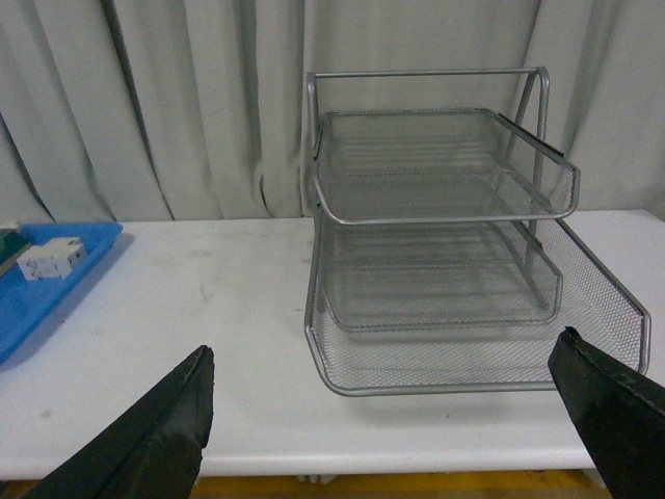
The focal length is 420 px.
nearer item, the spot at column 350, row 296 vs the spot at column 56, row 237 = spot at column 350, row 296
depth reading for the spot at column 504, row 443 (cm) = 36.5
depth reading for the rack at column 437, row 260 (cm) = 61.6
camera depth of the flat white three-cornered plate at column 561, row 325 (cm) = Not visible.
